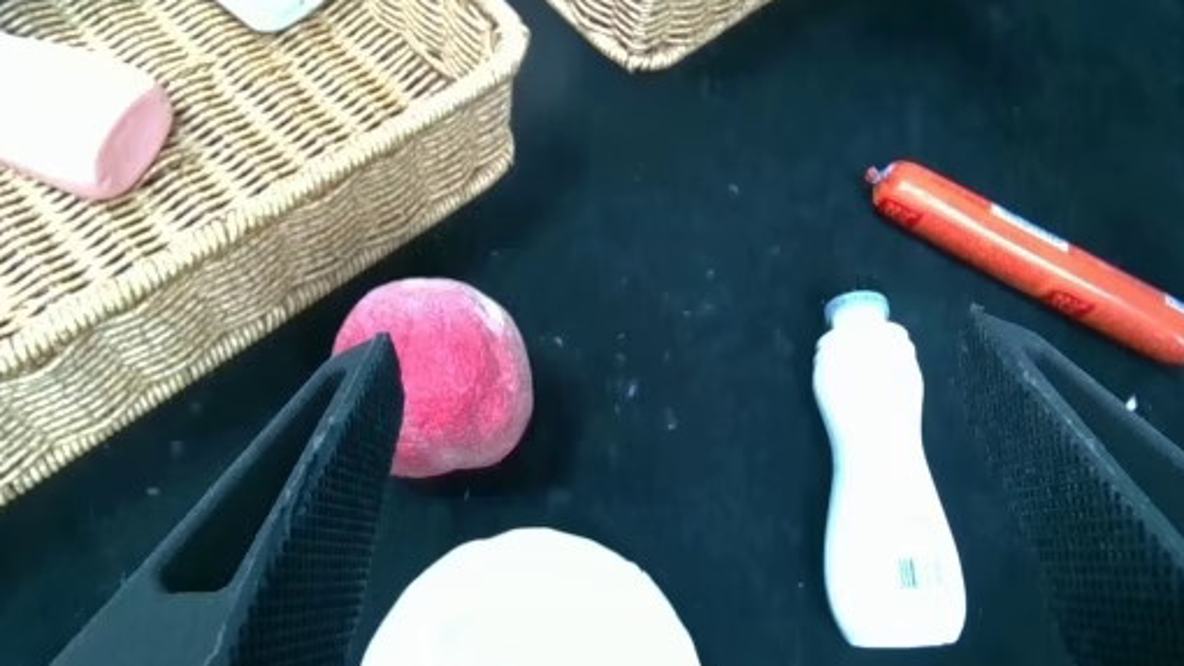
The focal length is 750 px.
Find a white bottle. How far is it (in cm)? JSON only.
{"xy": [892, 565], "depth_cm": 25.7}
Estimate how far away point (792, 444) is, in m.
0.305
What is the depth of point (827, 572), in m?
0.270
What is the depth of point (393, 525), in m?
0.266
